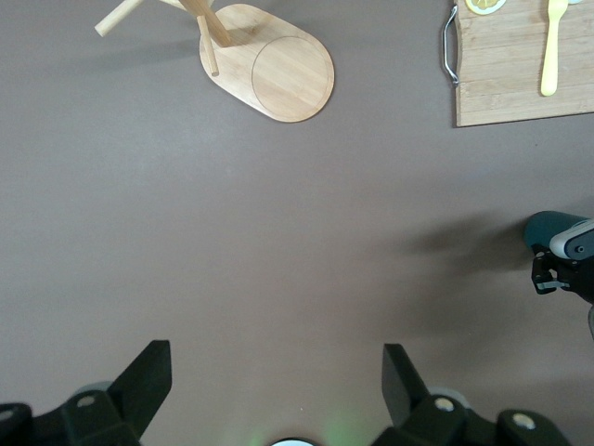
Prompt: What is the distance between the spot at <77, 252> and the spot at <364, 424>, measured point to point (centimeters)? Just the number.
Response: 61.6

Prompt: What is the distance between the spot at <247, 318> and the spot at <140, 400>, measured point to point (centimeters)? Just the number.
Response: 53.6

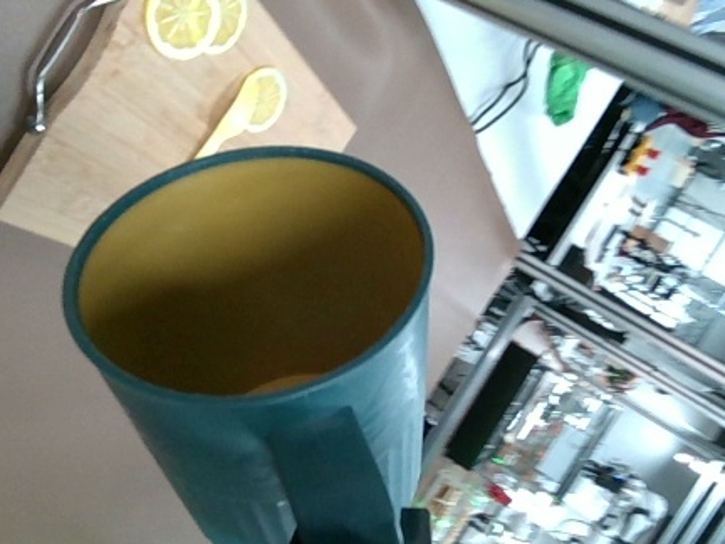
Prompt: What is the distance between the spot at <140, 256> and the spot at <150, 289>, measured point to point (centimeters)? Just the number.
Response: 1.0

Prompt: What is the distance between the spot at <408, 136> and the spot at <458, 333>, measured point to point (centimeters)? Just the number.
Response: 83.4

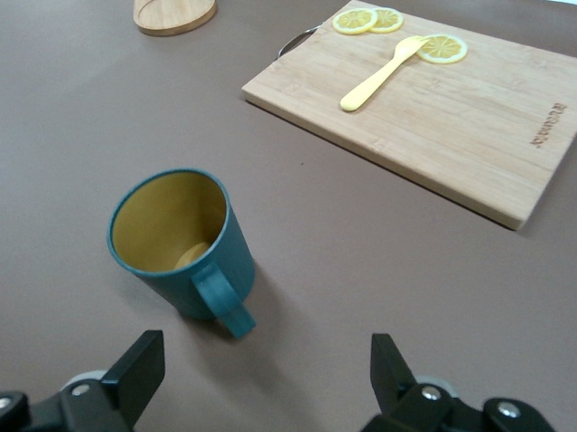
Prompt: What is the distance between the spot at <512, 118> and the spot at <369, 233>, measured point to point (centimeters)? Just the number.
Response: 19.1

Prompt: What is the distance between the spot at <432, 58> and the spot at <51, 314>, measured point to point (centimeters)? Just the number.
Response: 47.1

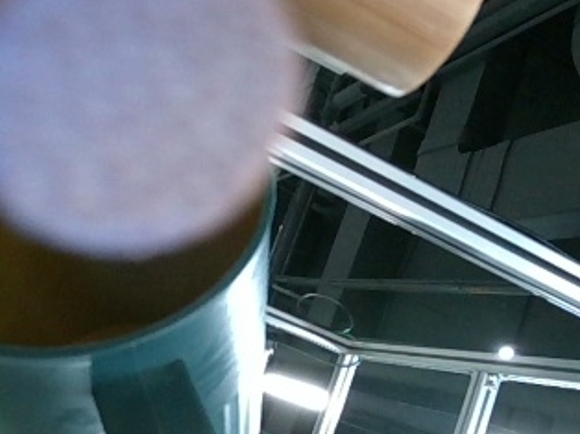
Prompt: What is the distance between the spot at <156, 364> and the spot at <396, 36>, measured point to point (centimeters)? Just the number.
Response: 6.0

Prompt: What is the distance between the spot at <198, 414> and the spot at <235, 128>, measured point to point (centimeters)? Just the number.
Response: 4.5

